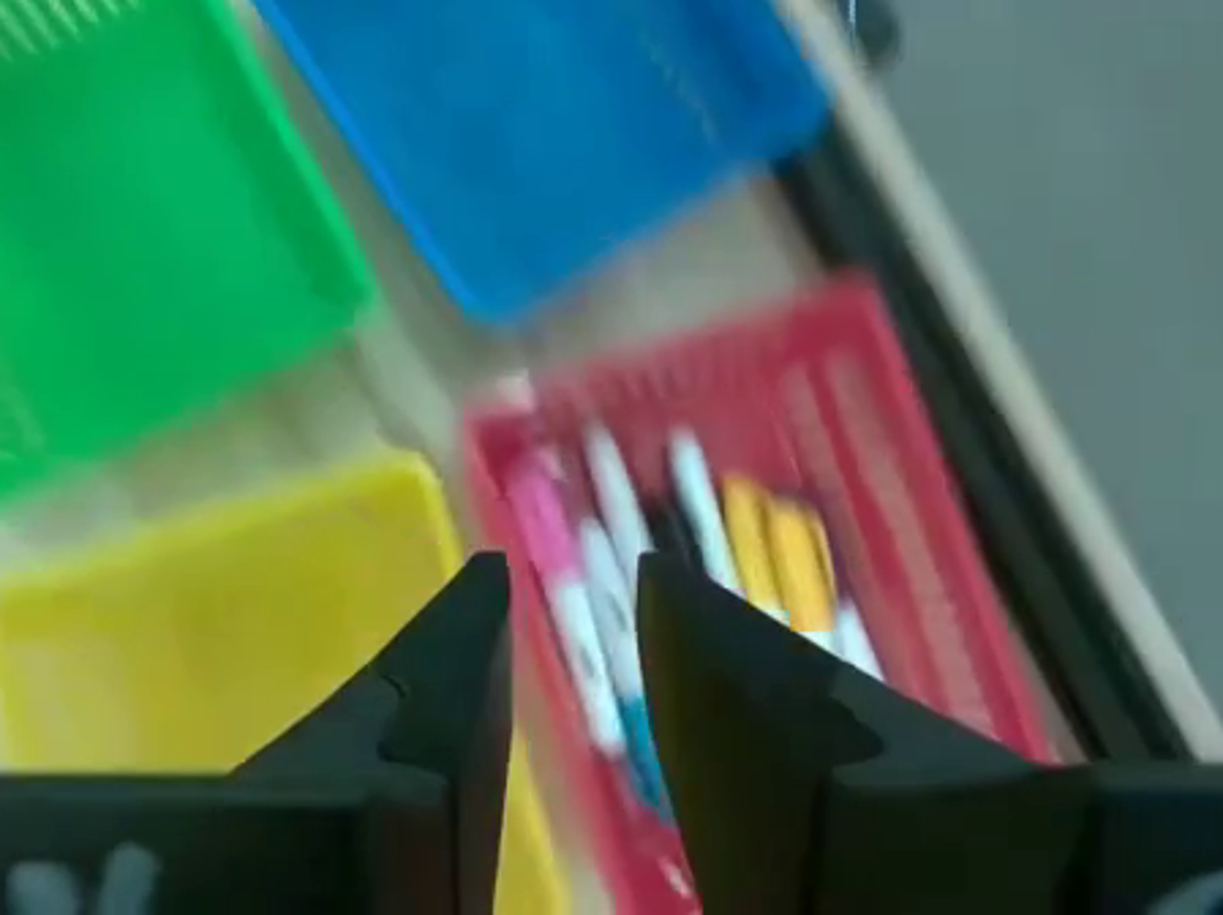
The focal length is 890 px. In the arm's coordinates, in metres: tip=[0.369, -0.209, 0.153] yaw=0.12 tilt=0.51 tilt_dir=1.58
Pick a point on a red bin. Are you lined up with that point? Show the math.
Red bin: pixel (894, 480)
Spot straight below the gripper: (489, 569)
Gap right in the image ≈ 0.118 m
Gap up in the image ≈ 0.026 m
Image right, in the arm's axes = (cos(yaw), sin(yaw)) = (cos(0.12), sin(0.12)) = (0.993, 0.120)
Image up, in the arm's axes = (-sin(yaw), cos(yaw)) = (-0.120, 0.993)
Move = gap right · image right + gap up · image up = 0.118 · (0.993, 0.120) + 0.026 · (-0.120, 0.993) = (0.114, 0.040) m
New position = tip + move = (0.369, -0.209) + (0.114, 0.040) = (0.483, -0.169) m
Length of the move = √(0.114² + 0.040²) = 0.121 m
Lined up (within 0.02 m)? 0.121 ≥ 0.02, so no
